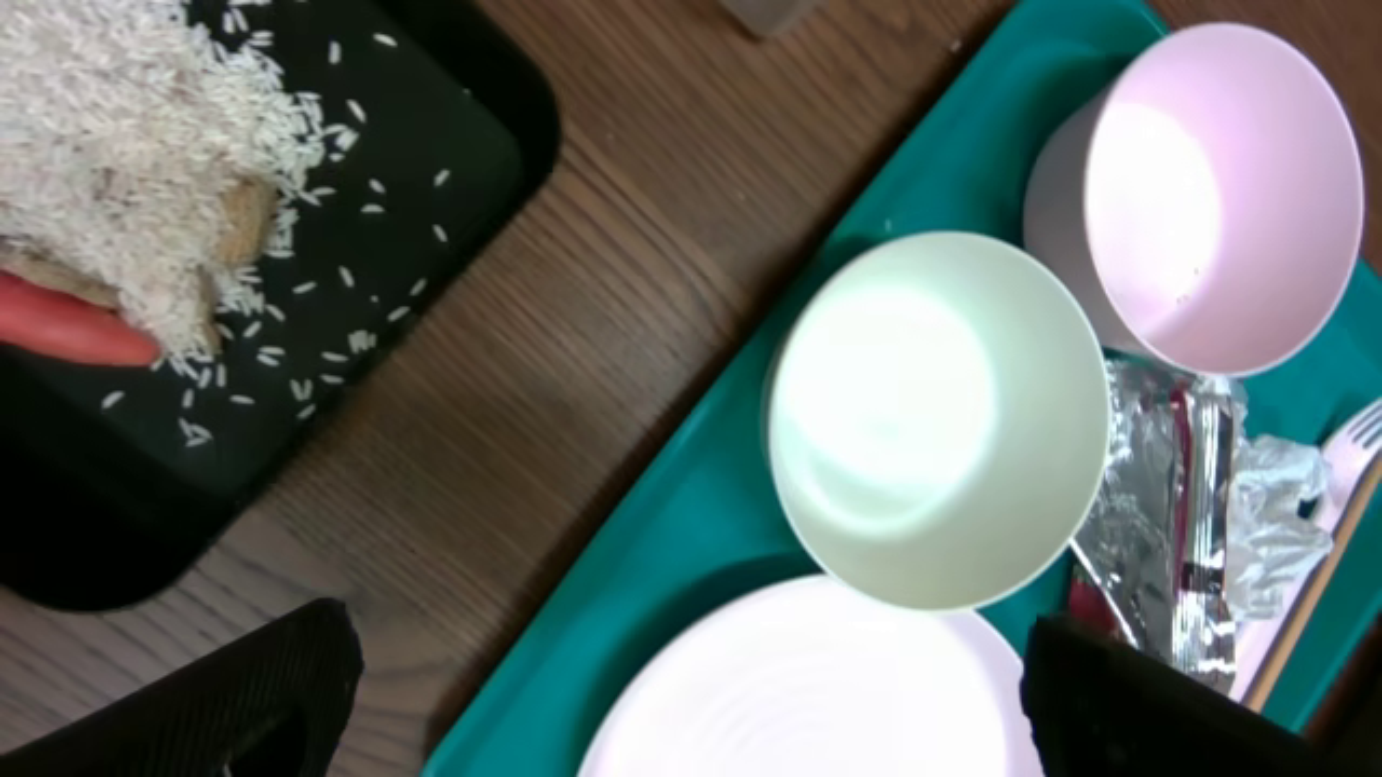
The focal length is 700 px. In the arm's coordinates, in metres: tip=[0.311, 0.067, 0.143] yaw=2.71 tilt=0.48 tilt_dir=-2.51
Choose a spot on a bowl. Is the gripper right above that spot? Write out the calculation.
Bowl: pixel (938, 430)
Where the gripper would land: (581, 471)
Gap right in the image ≈ 0.129 m
Gap up in the image ≈ 0.013 m
Image right, in the arm's axes = (cos(yaw), sin(yaw)) = (cos(2.71), sin(2.71)) = (-0.908, 0.418)
Image up, in the arm's axes = (-sin(yaw), cos(yaw)) = (-0.418, -0.908)
Move = gap right · image right + gap up · image up = 0.129 · (-0.908, 0.418) + 0.013 · (-0.418, -0.908) = (-0.123, 0.042) m
Target = tip + move = (0.311, 0.067) + (-0.123, 0.042) = (0.188, 0.109) m
Distance to move = √((-0.123)² + 0.042²) = 0.130 m
Lined up (within 0.02 m)? 0.130 ≥ 0.02, so no
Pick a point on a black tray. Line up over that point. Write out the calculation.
Black tray: pixel (122, 497)
Where the gripper would land: (581, 471)
Gap right in the image ≈ -0.135 m
Gap up in the image ≈ -0.003 m
Image right, in the arm's axes = (cos(yaw), sin(yaw)) = (cos(2.71), sin(2.71)) = (-0.908, 0.418)
Image up, in the arm's axes = (-sin(yaw), cos(yaw)) = (-0.418, -0.908)
Move = gap right · image right + gap up · image up = -0.135 · (-0.908, 0.418) + (-0.003) · (-0.418, -0.908) = (0.124, -0.054) m
Target = tip + move = (0.311, 0.067) + (0.124, -0.054) = (0.435, 0.013) m
Distance to move = √(0.124² + (-0.054)²) = 0.135 m
Lined up already (within 0.02 m)? 0.135 ≥ 0.02, so no
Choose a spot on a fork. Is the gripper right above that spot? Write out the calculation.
Fork: pixel (1346, 460)
Where the gripper would land: (581, 471)
Gap right in the image ≈ 0.341 m
Gap up in the image ≈ -0.004 m
Image right, in the arm's axes = (cos(yaw), sin(yaw)) = (cos(2.71), sin(2.71)) = (-0.908, 0.418)
Image up, in the arm's axes = (-sin(yaw), cos(yaw)) = (-0.418, -0.908)
Move = gap right · image right + gap up · image up = 0.341 · (-0.908, 0.418) + (-0.004) · (-0.418, -0.908) = (-0.308, 0.146) m
Target = tip + move = (0.311, 0.067) + (-0.308, 0.146) = (0.003, 0.213) m
Distance to move = √((-0.308)² + 0.146²) = 0.341 m
Lined up (within 0.02 m)? 0.341 ≥ 0.02, so no
